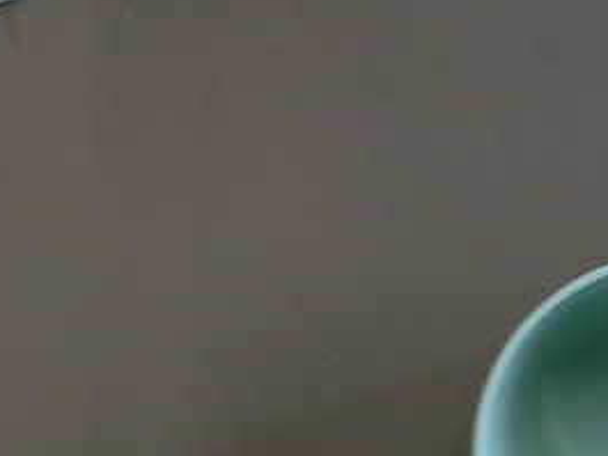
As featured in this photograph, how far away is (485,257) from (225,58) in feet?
0.312

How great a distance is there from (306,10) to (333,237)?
6.6cm

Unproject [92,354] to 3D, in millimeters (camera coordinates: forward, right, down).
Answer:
(317, -62, 37)

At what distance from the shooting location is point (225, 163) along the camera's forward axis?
30.9 cm

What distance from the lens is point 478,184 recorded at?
292mm

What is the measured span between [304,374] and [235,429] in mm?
26

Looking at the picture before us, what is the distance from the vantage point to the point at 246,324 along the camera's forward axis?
0.306 metres

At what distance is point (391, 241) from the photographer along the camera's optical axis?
0.975 feet

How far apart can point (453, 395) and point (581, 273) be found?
4.8cm

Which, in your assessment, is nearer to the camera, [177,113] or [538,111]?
[538,111]

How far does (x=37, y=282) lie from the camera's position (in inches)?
12.67

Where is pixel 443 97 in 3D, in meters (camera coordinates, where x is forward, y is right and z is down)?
(0.295, 0.039, -0.037)

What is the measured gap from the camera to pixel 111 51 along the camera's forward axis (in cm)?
31.9

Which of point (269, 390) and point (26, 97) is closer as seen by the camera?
point (269, 390)

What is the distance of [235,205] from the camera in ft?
1.011

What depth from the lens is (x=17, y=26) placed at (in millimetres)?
327

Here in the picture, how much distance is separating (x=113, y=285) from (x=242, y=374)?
47 mm

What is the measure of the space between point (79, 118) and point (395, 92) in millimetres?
97

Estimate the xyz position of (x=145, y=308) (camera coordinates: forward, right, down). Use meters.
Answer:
(0.313, -0.046, 0.024)

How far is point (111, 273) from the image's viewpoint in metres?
0.316

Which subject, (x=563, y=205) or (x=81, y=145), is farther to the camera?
(x=81, y=145)
